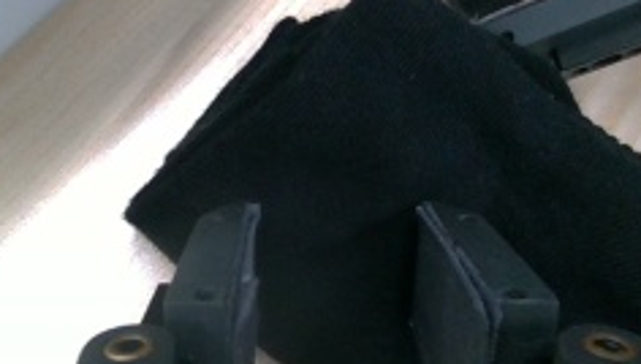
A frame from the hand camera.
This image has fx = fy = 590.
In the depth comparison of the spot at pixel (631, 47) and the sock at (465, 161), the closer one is the sock at (465, 161).
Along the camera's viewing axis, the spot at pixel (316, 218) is 9.8 cm out.
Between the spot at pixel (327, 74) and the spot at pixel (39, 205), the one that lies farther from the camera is the spot at pixel (39, 205).
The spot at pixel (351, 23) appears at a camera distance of 9.5 cm.
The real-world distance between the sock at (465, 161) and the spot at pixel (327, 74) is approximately 2.7 cm.
